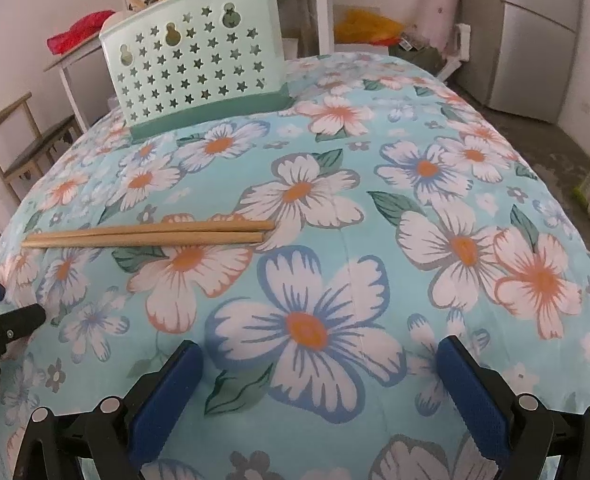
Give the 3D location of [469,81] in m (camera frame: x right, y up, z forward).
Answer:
(1.099, 1.071, 1.440)

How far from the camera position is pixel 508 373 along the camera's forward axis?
0.080 m

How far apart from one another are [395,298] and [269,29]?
226 millimetres

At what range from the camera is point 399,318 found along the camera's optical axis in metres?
0.103

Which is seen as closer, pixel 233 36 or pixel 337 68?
pixel 233 36

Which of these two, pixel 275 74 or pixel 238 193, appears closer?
pixel 238 193

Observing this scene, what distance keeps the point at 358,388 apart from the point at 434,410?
27mm

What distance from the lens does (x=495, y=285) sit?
11.0 cm

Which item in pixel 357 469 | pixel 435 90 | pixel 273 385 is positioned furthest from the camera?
pixel 435 90

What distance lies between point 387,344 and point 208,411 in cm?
6.8

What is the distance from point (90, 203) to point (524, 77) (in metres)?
1.963

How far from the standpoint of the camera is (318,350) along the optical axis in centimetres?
9.7

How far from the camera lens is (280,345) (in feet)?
0.327

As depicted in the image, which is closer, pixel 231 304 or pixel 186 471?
pixel 186 471

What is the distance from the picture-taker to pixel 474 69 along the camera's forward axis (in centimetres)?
133.9

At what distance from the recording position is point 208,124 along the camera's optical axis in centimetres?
23.3

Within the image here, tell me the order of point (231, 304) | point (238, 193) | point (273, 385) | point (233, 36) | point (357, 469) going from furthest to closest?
point (233, 36), point (238, 193), point (231, 304), point (273, 385), point (357, 469)

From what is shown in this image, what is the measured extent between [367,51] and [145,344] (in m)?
1.764

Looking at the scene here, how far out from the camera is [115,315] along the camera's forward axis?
11.6cm

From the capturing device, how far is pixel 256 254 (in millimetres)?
128

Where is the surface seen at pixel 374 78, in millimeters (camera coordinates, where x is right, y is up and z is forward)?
(85, 184, 283)

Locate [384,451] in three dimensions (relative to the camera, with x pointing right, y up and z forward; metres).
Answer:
(0.026, -0.063, 0.067)

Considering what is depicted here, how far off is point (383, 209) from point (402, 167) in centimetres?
4.6
